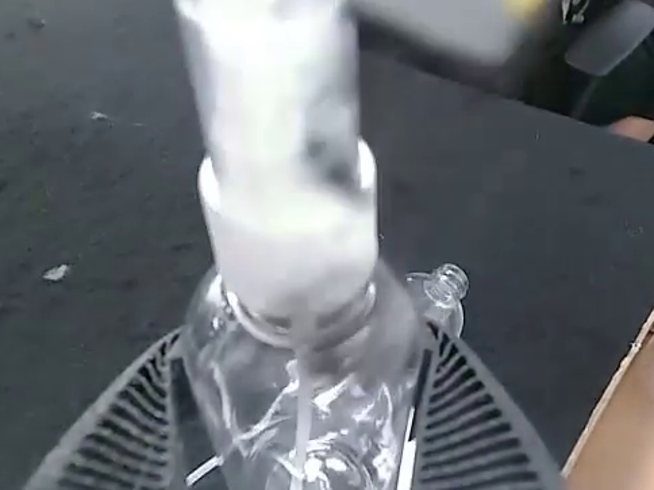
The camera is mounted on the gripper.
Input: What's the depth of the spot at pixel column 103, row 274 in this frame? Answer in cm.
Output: In camera coordinates, the spot at pixel column 103, row 274 has a depth of 31.8 cm.
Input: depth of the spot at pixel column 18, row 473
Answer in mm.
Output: From where the picture was taken, the spot at pixel column 18, row 473 is about 251 mm away.
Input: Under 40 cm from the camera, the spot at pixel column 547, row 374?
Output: yes
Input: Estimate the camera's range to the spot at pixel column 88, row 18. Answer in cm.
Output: The spot at pixel column 88, row 18 appears at a camera distance of 53.2 cm.
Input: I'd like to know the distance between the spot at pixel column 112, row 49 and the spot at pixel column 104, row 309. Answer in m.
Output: The direct distance between the spot at pixel column 112, row 49 and the spot at pixel column 104, row 309 works out to 0.277 m.
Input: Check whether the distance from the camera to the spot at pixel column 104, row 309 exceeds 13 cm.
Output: yes
